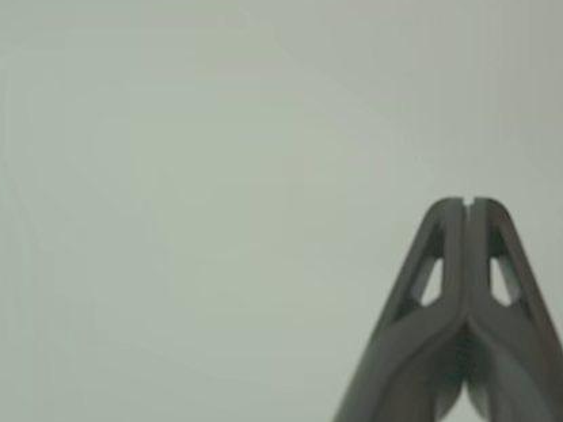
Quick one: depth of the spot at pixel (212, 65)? Roughly 68.3 centimetres from the viewpoint.
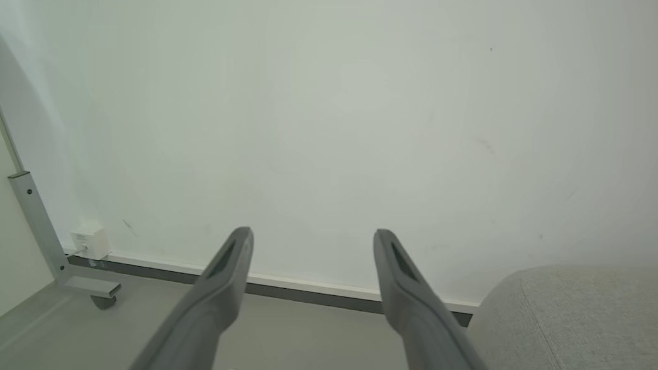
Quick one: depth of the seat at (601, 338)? Roughly 27.2 centimetres from the viewpoint.
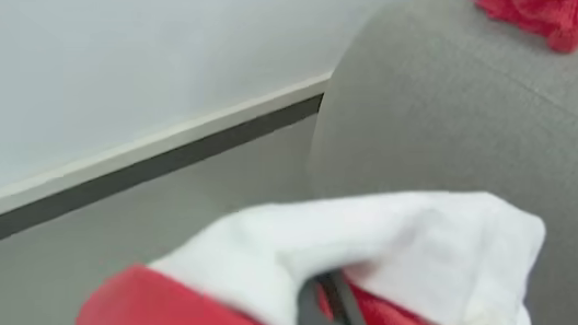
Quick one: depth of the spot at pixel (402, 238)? Roughly 10.7 centimetres from the viewpoint.
